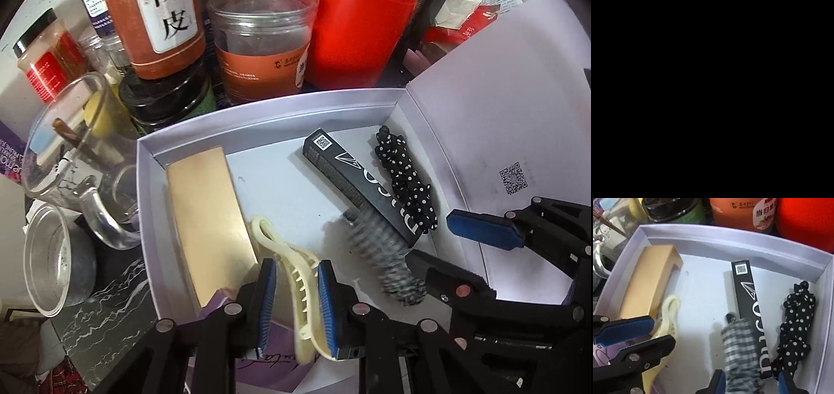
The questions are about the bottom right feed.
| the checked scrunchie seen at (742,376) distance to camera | 13.1 centimeters |
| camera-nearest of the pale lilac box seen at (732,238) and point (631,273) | The pale lilac box seen at (732,238) |
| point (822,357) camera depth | 10.2 centimeters |
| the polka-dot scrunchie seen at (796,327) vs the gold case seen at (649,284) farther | The gold case |
